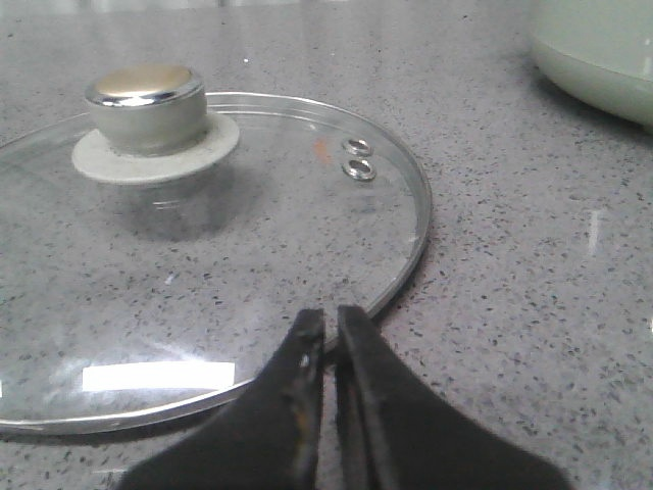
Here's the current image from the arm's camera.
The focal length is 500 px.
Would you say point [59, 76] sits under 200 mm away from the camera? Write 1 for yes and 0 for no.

0

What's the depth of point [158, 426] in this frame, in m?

about 0.153 m

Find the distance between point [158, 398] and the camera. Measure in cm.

about 15.9 cm

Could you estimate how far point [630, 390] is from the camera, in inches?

about 6.1 in

